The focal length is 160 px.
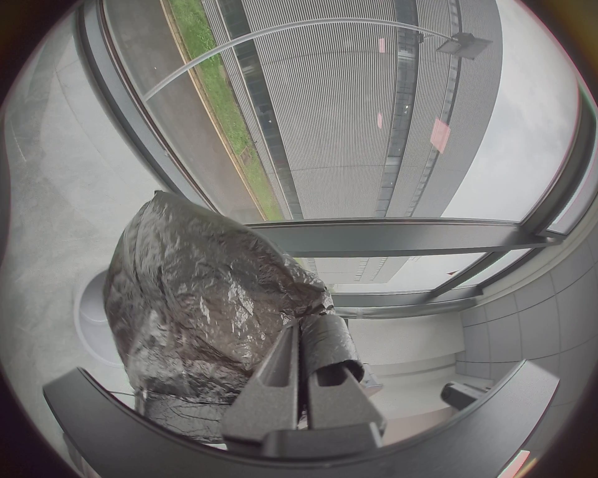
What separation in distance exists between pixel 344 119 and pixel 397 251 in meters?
0.60

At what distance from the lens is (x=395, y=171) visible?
1.770ft

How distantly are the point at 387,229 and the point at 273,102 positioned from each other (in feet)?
2.31

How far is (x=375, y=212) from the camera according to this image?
2.413ft

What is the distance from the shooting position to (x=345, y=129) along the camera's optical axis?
1.395 ft

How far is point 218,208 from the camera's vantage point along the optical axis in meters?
0.76

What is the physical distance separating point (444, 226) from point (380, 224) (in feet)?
1.30

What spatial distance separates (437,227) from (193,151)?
3.882 ft

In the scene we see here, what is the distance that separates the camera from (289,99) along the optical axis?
14.19 inches

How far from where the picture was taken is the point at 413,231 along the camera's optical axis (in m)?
0.71

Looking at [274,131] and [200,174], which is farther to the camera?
[200,174]

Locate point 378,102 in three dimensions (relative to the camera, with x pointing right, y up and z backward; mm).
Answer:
(222, 385, -338)

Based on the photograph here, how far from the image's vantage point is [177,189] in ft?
1.79

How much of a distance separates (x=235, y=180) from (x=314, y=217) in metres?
0.40

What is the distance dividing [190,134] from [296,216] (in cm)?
56.7

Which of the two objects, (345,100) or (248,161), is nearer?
(345,100)

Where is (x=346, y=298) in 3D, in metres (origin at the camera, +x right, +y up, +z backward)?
(0.635, -0.792, -2.068)

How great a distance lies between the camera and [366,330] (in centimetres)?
224.7

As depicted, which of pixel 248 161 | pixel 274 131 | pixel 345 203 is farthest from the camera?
pixel 345 203

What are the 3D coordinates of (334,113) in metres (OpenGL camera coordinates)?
(0.103, 0.363, -0.385)

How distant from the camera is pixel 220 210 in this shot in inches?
30.50

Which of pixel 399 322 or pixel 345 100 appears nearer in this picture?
pixel 345 100

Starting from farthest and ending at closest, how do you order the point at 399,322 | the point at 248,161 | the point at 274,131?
the point at 399,322, the point at 248,161, the point at 274,131
